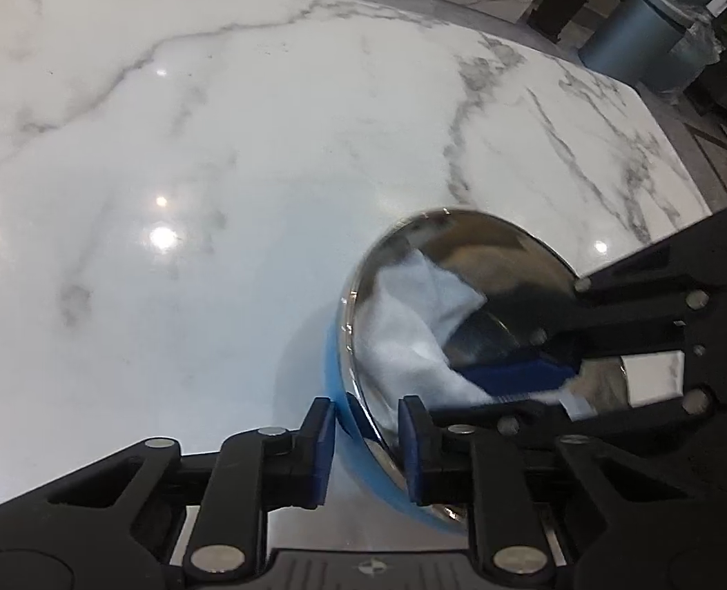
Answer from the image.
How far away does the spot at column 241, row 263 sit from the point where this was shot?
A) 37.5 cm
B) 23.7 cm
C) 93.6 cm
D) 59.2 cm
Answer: B
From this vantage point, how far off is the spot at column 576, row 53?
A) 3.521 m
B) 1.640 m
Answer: B
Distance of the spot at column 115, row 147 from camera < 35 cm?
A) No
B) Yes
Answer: B
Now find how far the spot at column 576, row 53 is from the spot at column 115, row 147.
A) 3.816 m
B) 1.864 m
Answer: B
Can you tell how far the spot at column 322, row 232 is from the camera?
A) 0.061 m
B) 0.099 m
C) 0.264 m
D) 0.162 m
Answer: C
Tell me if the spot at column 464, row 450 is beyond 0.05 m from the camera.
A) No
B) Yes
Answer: B
